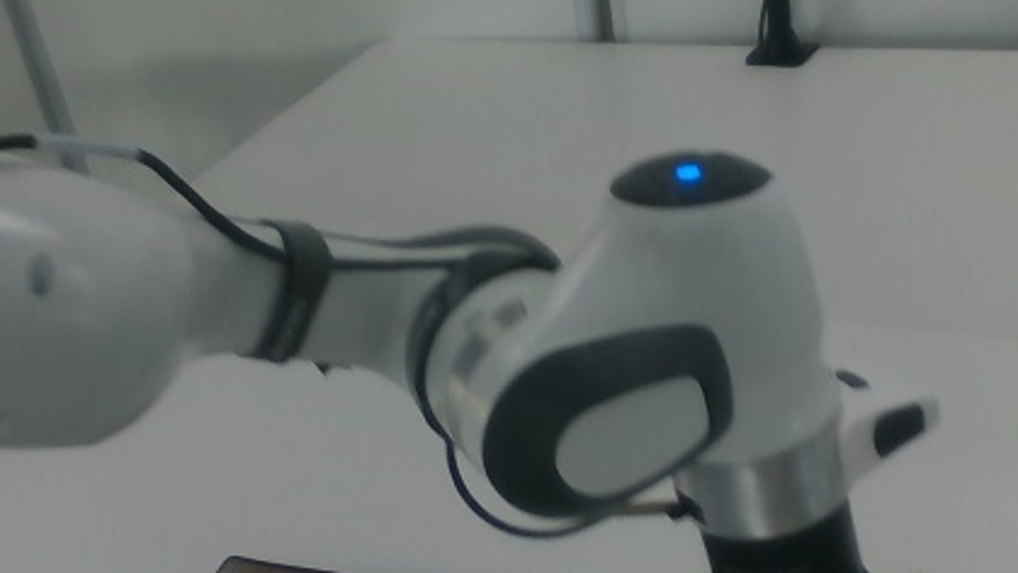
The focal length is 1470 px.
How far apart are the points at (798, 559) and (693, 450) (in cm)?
10.7
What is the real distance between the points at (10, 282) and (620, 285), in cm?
24.7
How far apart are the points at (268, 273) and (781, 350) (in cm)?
22.7
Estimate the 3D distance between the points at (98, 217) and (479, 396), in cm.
17.8
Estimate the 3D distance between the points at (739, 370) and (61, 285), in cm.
29.0
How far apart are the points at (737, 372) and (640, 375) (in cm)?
5.7
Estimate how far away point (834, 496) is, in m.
0.69
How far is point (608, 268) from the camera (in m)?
0.62
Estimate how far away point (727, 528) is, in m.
0.69
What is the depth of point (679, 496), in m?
0.71
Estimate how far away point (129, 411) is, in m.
0.55
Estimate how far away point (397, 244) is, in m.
0.71
